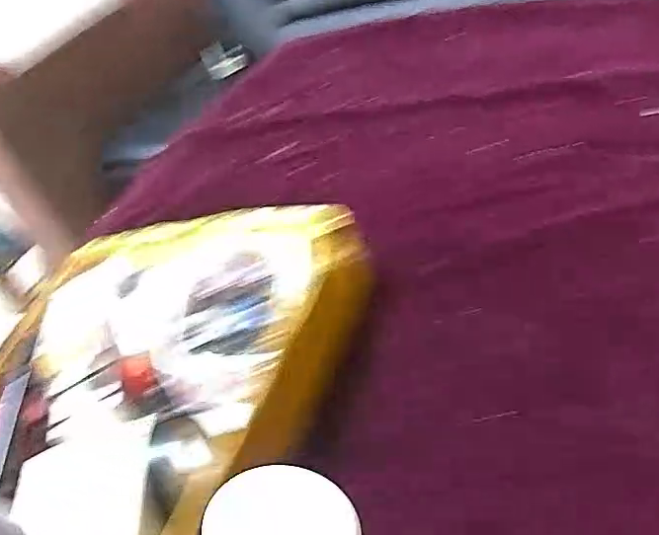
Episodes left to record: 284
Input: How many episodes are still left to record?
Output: There are 284 episodes left to record.
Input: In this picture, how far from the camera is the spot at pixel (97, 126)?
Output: 148.0 cm
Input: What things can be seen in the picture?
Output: A maroon cloth, a yellow tray-like object with mixed colourful contents, a white rounded shape and a blurry brown and grey background are in view.
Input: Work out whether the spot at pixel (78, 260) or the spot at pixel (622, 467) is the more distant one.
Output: the spot at pixel (78, 260)
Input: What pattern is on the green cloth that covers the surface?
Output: The cloth is maroon, not green.
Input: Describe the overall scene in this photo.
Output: A blurry view shows a surface covered in dark maroon cloth. On the left is a yellow tray-like object with a jumble of white, red, blue and dark shapes within its border. A plain white rounded shape shows at the bottom edge, and brown and grey areas fill the upper left background.
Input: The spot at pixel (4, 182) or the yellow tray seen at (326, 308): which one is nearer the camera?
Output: the yellow tray seen at (326, 308)
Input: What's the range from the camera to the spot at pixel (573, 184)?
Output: 35.1 cm
